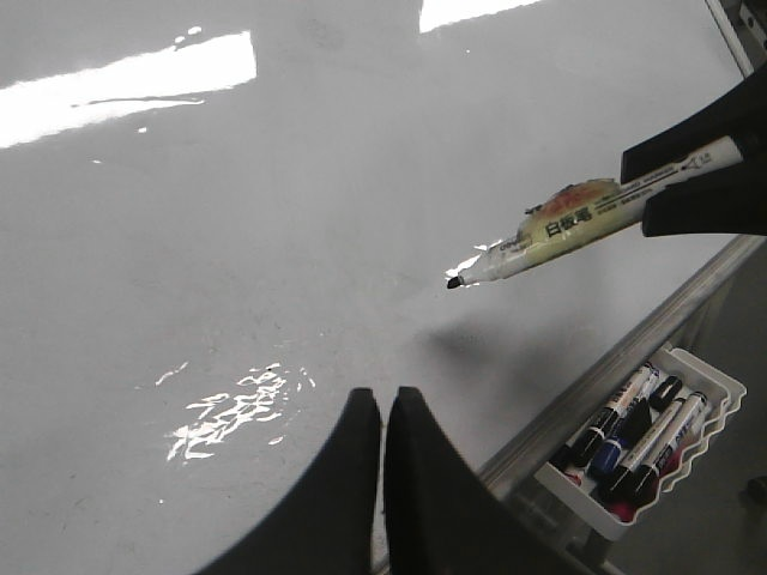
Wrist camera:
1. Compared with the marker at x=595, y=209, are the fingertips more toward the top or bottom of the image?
The fingertips are nearer the bottom of the image than the marker at x=595, y=209.
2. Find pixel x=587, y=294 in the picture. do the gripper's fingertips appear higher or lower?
The gripper's fingertips are lower in the picture.
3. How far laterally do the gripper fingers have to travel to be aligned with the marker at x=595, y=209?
For the marker at x=595, y=209: 8 centimeters to the right.
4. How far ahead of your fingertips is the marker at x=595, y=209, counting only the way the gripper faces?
12 centimeters or so.
